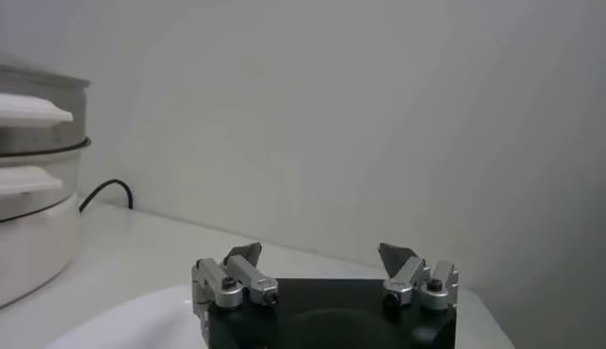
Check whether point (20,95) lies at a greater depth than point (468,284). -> No
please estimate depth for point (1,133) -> It's about 24.8 cm away.
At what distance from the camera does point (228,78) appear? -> Estimated at 51.4 cm.
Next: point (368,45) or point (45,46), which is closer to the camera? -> Going with point (368,45).
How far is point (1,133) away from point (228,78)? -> Somewhere around 31.6 cm.
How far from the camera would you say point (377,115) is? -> Somewhere near 47.5 cm.
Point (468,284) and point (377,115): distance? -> I get 30.3 cm.
